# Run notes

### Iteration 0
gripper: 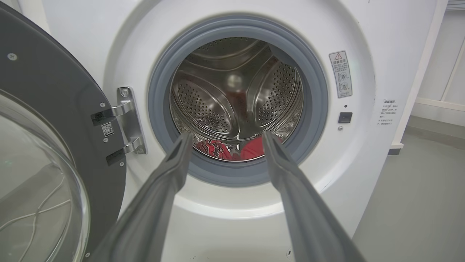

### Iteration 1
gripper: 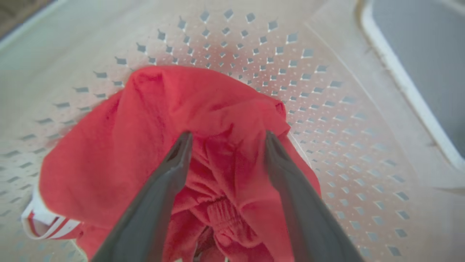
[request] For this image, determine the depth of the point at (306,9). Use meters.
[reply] 0.097
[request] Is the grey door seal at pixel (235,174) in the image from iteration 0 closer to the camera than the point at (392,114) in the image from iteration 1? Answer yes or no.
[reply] No.
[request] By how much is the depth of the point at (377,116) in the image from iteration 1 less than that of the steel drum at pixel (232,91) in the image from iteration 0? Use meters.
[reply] 0.612
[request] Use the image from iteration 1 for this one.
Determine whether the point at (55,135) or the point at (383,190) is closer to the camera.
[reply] point at (55,135)
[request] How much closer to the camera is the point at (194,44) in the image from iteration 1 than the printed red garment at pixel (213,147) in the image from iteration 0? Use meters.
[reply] 0.426
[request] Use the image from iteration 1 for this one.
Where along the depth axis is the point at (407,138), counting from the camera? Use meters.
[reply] 0.108
